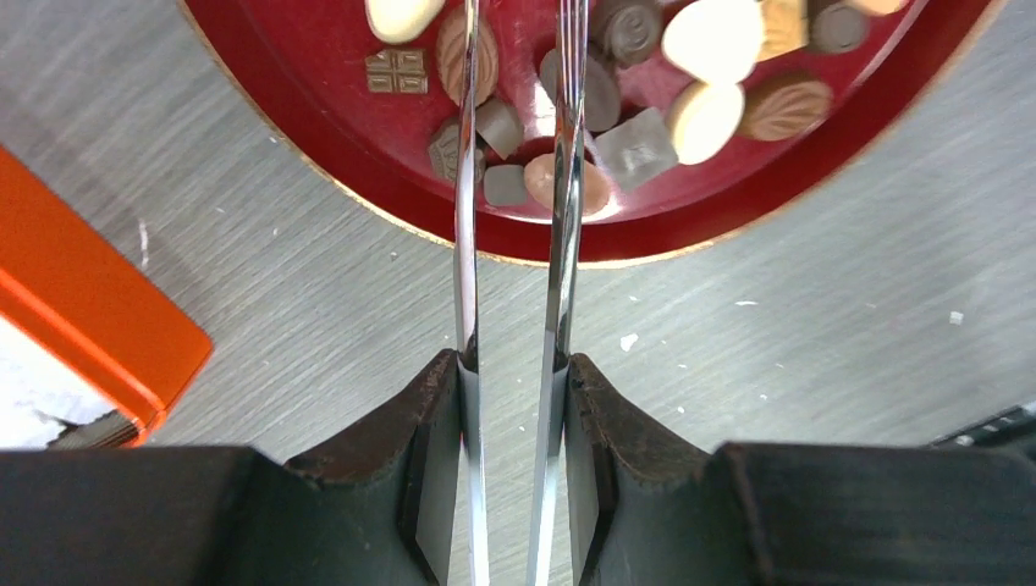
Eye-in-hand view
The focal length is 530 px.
> Starting at the middle of the photo, does the path to the plate @ (292, 48) head towards or away from the left border?
towards
> Turning the picture 90 degrees anticlockwise into portrait, which half would hold the plate @ (292, 48), the top or bottom?
bottom
